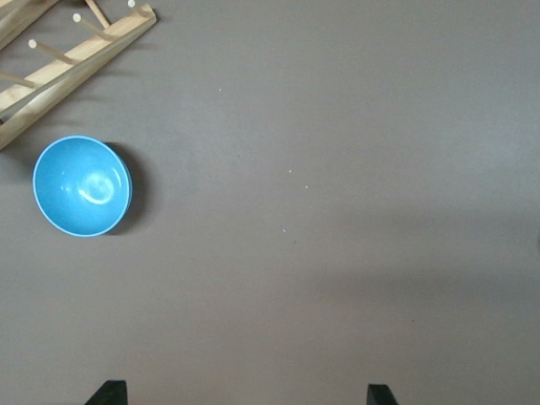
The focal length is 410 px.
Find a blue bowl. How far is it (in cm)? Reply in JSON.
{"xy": [82, 185], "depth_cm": 58.5}
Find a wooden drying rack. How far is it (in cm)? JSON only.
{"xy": [51, 72], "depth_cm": 52.6}
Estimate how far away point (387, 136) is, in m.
0.568
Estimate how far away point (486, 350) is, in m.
0.617
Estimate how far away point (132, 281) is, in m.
0.624
